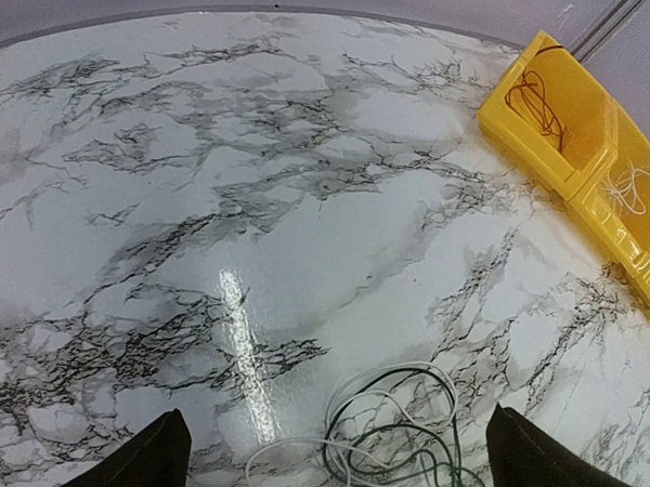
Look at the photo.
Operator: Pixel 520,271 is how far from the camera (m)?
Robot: 0.273 m.
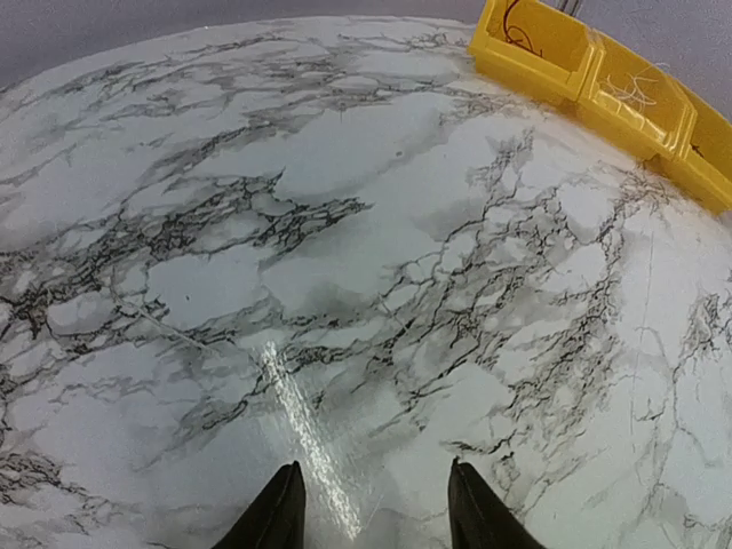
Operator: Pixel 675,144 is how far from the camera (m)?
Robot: 0.295 m.
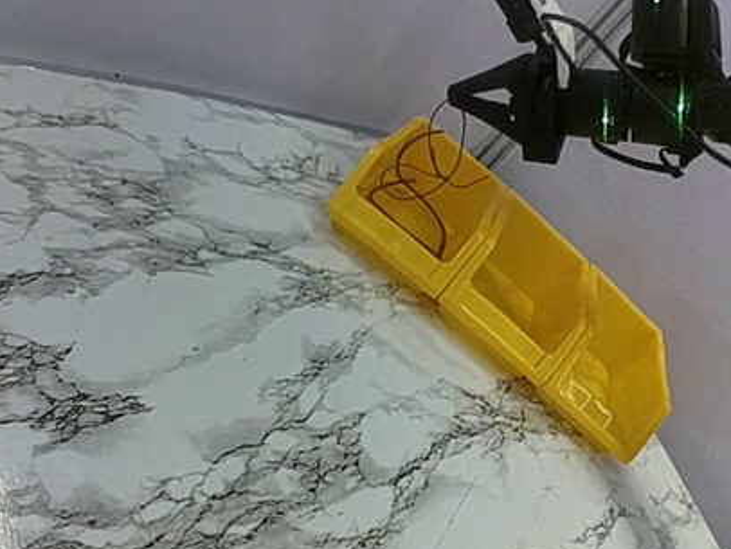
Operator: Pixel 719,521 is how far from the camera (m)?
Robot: 0.612 m.
